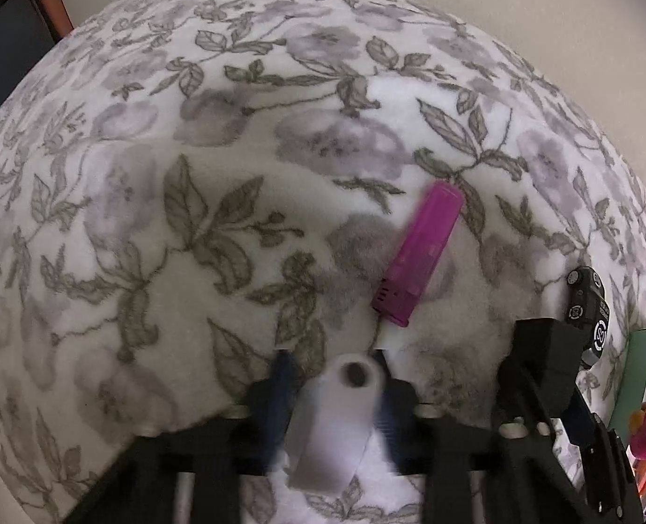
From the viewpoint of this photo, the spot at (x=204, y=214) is 13.5 centimetres away.
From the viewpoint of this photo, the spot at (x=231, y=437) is 6.6 centimetres away.
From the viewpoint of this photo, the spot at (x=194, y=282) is 12.7 centimetres away.
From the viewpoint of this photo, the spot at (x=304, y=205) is 13.9 centimetres away.
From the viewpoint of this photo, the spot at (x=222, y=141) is 14.9 centimetres away.
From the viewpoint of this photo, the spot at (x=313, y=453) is 8.1 centimetres away.
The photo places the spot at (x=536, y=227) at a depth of 14.9 centimetres.
